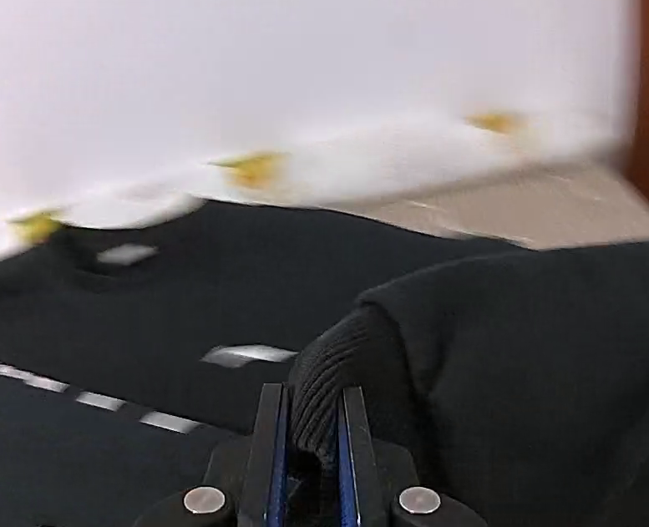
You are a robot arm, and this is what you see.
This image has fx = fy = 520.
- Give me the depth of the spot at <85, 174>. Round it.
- 20 inches
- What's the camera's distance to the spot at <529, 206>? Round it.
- 18 inches
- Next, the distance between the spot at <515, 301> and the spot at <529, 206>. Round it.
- 13 inches
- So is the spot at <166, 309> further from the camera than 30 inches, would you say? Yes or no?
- no
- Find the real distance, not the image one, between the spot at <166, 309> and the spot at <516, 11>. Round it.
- 17 inches
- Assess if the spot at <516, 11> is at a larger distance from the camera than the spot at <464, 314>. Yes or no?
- yes
